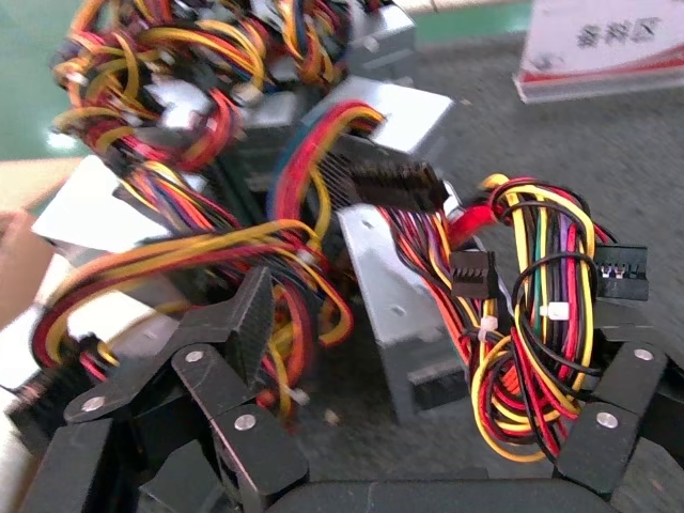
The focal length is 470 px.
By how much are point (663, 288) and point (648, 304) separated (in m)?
0.022

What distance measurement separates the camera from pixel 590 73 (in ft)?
1.697

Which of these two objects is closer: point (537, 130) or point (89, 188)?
point (89, 188)

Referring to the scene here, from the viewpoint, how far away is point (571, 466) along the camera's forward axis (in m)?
0.071

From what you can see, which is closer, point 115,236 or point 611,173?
point 115,236

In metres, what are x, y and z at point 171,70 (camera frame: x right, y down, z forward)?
(-0.119, -0.131, 0.336)

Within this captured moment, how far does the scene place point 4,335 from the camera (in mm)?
245

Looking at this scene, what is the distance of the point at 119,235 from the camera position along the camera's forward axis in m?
0.279

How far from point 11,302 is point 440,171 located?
13.92 inches

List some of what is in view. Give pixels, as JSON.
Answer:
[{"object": "supply", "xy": [399, 288]}]

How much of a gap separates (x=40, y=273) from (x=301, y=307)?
11.99 inches

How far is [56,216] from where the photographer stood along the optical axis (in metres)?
0.292

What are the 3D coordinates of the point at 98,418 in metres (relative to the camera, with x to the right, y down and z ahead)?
(-0.046, 0.031, 0.092)

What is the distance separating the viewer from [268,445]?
0.261 feet

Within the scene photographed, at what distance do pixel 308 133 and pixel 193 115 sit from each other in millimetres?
98

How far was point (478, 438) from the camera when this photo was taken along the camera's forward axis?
30.5 cm

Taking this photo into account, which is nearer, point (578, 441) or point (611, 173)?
point (578, 441)

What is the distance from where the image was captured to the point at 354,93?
333 mm
